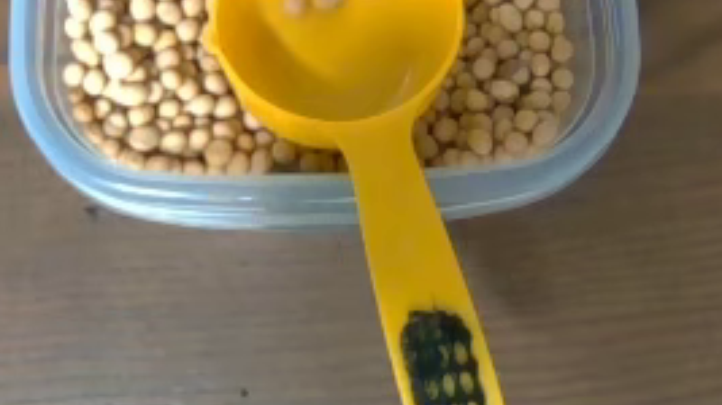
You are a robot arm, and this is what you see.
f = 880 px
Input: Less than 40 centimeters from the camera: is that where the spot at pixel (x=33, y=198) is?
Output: Yes
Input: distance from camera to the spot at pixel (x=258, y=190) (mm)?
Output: The range from the camera to the spot at pixel (x=258, y=190) is 215 millimeters.
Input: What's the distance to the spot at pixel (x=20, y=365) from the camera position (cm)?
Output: The spot at pixel (x=20, y=365) sits 27.6 centimeters from the camera.
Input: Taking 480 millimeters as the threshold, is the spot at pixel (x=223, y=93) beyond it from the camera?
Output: No
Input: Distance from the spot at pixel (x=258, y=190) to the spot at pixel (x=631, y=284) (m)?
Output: Measured in 3D, the distance from the spot at pixel (x=631, y=284) to the spot at pixel (x=258, y=190) is 0.141 meters.
